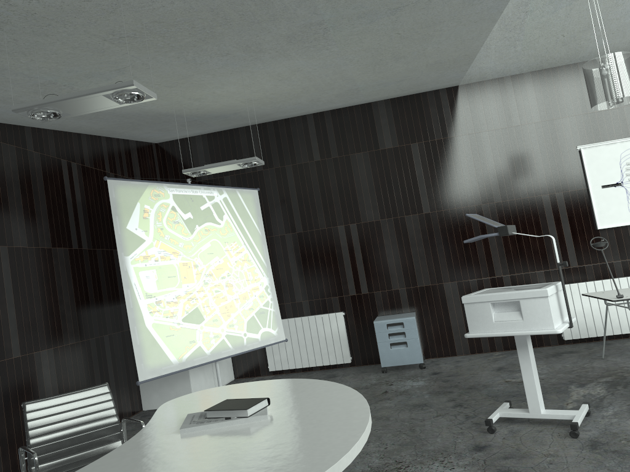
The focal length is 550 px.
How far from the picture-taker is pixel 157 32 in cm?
300

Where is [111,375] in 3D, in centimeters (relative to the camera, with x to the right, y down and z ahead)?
(-204, 140, 545)

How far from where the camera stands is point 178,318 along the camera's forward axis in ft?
16.7

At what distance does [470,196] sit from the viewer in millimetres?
6585

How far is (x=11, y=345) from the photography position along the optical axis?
13.9ft

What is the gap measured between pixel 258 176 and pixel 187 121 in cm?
132

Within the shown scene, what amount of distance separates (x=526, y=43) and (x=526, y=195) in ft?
5.63

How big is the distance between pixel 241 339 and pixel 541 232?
12.1 ft

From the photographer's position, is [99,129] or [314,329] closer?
[99,129]

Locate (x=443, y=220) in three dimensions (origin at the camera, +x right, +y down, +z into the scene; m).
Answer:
(1.57, -0.18, 6.63)

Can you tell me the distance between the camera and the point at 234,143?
721 centimetres

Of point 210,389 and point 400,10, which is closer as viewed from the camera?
point 210,389

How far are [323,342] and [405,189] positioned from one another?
7.06 ft

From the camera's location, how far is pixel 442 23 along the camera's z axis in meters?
3.76

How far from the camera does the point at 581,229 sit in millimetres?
6330

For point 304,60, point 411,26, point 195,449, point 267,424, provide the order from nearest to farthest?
point 195,449, point 267,424, point 411,26, point 304,60

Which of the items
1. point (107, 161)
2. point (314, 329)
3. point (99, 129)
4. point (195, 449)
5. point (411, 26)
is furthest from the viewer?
point (314, 329)

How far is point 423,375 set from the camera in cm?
576

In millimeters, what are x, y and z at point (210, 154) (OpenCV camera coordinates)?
(-1396, -1085, 7261)

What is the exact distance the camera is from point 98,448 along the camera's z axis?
121 inches

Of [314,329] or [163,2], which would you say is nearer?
[163,2]

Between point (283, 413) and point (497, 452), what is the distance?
1.98 metres

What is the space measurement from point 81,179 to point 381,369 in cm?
380
